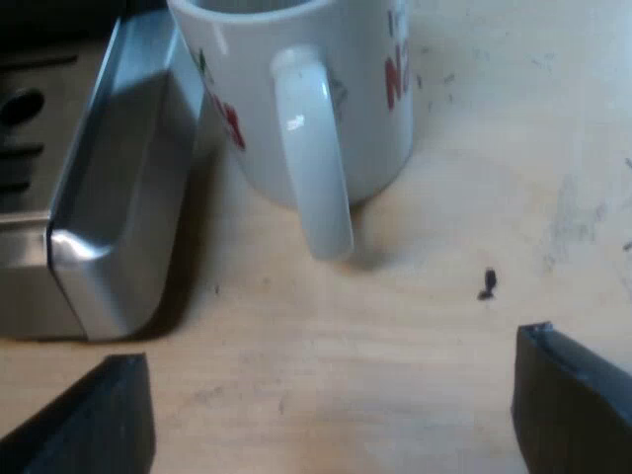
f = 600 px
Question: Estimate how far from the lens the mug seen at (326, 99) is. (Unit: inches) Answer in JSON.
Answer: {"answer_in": 7.0}

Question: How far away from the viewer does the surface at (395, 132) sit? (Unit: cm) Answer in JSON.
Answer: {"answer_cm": 23.9}

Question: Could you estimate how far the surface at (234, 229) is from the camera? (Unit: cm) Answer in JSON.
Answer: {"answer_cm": 25.8}

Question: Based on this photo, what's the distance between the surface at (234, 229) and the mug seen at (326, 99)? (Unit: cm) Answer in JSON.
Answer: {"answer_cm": 9.6}

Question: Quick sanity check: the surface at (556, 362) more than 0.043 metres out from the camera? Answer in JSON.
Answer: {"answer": true}

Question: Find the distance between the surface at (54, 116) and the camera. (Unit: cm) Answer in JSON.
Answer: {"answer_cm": 22.8}

